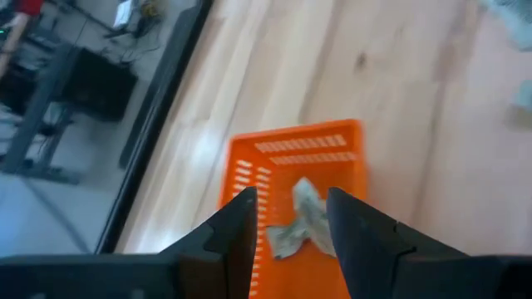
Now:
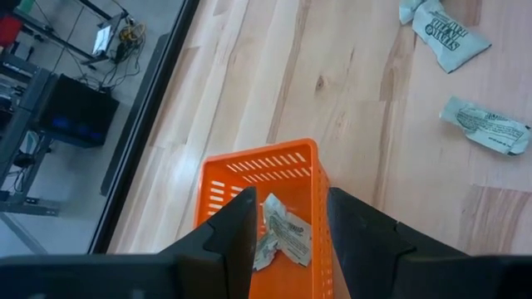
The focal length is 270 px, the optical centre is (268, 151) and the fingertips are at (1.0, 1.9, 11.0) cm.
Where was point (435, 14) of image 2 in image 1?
out of view
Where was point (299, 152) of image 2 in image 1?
[340, 134]
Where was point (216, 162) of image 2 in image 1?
[243, 140]
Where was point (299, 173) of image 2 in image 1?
[338, 157]
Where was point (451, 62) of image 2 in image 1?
[528, 38]
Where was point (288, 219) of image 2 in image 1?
[322, 206]
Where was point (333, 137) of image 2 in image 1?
[374, 120]
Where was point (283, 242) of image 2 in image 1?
[313, 230]
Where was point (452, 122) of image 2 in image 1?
[525, 108]
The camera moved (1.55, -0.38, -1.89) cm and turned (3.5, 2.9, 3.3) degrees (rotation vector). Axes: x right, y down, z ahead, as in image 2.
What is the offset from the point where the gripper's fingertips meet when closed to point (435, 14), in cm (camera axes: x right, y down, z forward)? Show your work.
Same point in image 1: out of view, so can't triangulate
Estimated depth: about 21.6 cm
Right of the camera: about 13.6 cm
Down from the camera: about -11.2 cm
Offset = (right, down, depth) - fingertips = (13.6, -11.2, 21.6) - (1.0, 1.9, 11.0) = (12.6, -13.1, 10.6) cm
Between the fingers? no
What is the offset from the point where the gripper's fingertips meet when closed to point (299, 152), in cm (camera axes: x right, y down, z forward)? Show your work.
Same point in image 1: (340, 134)
Lens distortion: small
With the camera's turn undone = (340, 134) rotated by (-3.5, -2.9, -3.3) degrees = (325, 147)
Disparity in x = 325 - 299 = 26 px
Pixels from centre = 325 - 268 = 57 px
Depth = (focal length * move right - pixels from centre * move ahead) / disparity = (270 * 1.55 - 57 * (-1.89)) / 26 = (418.5 - (-107.73)) / 26 = 526.23 / 26 = 20.2 cm
Right of the camera = (x - centre x) * depth / focal length = (299 - 268) * 20.2 / 270 = 2.3 cm
Down from the camera = (y - centre y) * depth / focal length = (152 - 151) * 20.2 / 270 = 0.1 cm
Offset = (right, down, depth) - fingertips = (2.3, 0.1, 20.2) - (1.0, 1.9, 11.0) = (1.3, -1.8, 9.2) cm
Between the fingers? no
